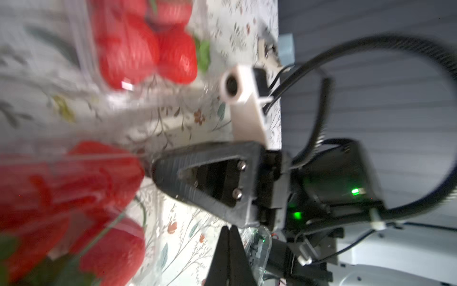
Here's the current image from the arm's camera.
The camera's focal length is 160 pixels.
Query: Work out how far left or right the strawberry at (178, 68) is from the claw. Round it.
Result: Roughly 4 centimetres left for the strawberry at (178, 68).
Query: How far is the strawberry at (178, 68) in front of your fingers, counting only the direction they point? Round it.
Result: 7 centimetres along the approach axis.
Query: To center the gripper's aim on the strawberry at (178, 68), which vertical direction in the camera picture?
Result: Up, toward the strawberry at (178, 68).
